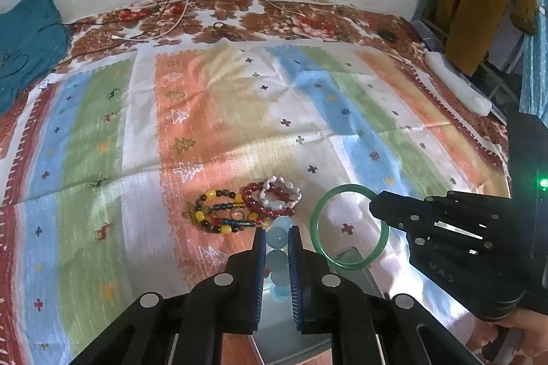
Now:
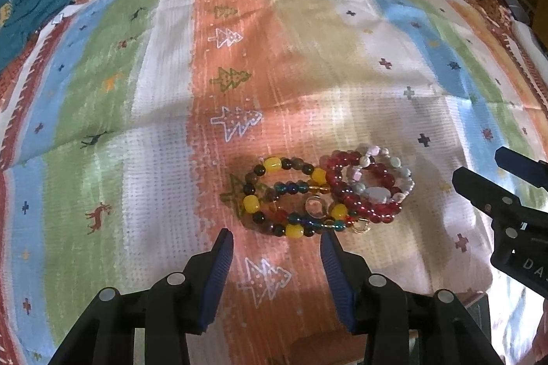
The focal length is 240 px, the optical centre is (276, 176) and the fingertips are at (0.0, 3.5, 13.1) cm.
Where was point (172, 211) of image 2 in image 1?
[154, 223]
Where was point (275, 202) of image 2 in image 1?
[213, 214]
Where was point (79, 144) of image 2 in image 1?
[87, 185]
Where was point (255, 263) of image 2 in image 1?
[205, 249]
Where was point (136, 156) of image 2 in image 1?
[129, 193]
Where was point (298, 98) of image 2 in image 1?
[224, 154]
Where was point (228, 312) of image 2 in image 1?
[190, 277]
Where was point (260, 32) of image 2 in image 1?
[200, 111]
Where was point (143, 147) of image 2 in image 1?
[133, 187]
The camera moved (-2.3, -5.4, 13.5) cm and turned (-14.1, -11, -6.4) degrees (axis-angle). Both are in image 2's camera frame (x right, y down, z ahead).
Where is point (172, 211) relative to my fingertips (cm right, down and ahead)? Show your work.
In image 1: (154, 223)
Lens distortion: noticeable, but triangulation still works here
Without the rotation = (154, 223) rotated by (14.1, 11, 6.4) degrees = (208, 152)
Parallax in y = 152 - 211 = -59 px
Pixels from centre = 152 - 176 = -24 px
Depth = (focal length * move down - pixels from centre * move ahead) / parallax = (240 * (-5.4) - (-24) * 13.5) / (-59) = (-1296 - (-324)) / (-59) = -972 / (-59) = 16.5 cm
Right of the camera: about -7.7 cm
Down from the camera: about 2.6 cm
Offset = (right, down, depth) - fingertips = (-7.7, 2.6, 16.5) - (0.0, 3.5, 13.1) = (-7.7, -0.9, 3.4) cm
Between the fingers? no
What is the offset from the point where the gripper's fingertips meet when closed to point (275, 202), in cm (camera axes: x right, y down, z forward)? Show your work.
In image 1: (213, 214)
Lens distortion: small
Without the rotation = (213, 214) rotated by (14.1, 11, 6.4) degrees = (260, 150)
Parallax in y = 150 - 202 = -52 px
Pixels from centre = 150 - 176 = -26 px
Depth = (focal length * move down - pixels from centre * move ahead) / parallax = (240 * (-5.4) - (-26) * 13.5) / (-52) = (-1296 - (-351)) / (-52) = -945 / (-52) = 18.2 cm
Right of the camera = (x - centre x) * depth / focal length = (275 - 276) * 18.2 / 240 = -0.1 cm
Down from the camera = (y - centre y) * depth / focal length = (202 - 176) * 18.2 / 240 = 2.0 cm
Offset = (right, down, depth) - fingertips = (-0.1, 2.0, 18.2) - (0.0, 3.5, 13.1) = (-0.1, -1.5, 5.1) cm
Between the fingers? no
